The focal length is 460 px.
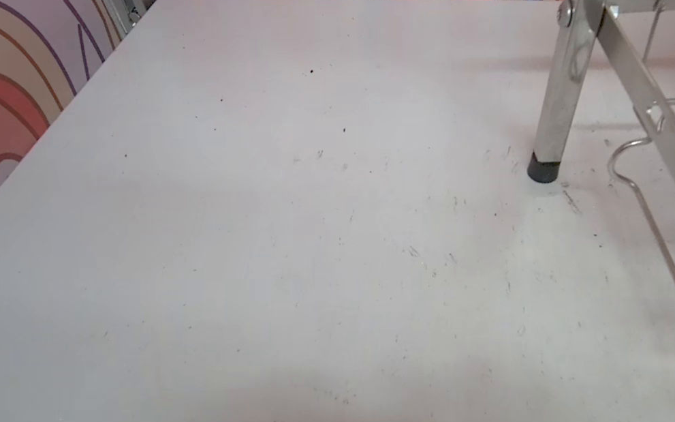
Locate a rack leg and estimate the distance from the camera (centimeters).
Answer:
[562,91], 19.8 centimeters

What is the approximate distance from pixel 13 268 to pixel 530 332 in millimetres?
241

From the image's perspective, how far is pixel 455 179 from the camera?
0.794ft

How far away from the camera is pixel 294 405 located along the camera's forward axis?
6.92 inches

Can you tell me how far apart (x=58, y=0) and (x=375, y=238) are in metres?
0.334

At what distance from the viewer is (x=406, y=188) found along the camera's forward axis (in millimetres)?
243

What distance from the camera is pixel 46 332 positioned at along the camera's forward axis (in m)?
0.215

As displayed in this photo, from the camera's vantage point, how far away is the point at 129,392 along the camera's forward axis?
0.191 m

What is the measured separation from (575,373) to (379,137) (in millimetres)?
161

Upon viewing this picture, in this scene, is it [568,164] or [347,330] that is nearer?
[347,330]

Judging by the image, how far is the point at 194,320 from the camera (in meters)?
0.208

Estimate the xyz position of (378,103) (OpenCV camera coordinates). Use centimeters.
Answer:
(2.8, -6.2, 29.3)

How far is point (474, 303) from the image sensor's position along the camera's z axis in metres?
0.192

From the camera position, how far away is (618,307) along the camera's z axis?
7.08 inches

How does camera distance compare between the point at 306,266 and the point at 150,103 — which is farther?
the point at 150,103

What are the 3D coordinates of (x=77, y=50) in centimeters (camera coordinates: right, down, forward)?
(-20.7, -12.1, 42.2)

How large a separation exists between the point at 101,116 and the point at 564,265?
0.940 feet

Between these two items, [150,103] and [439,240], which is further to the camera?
[150,103]
